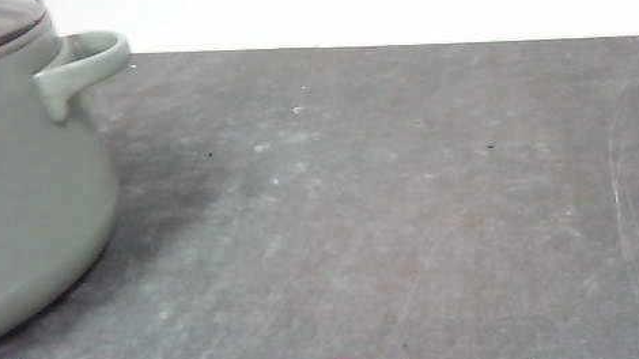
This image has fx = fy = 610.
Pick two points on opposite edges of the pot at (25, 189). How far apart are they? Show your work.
Real size ≈ 15.4 cm
Edges: (46, 8), (46, 305)
Size in pixels = 305 - 8 = 297 px
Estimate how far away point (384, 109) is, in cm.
55.0
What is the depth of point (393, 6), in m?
0.69
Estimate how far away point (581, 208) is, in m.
0.40
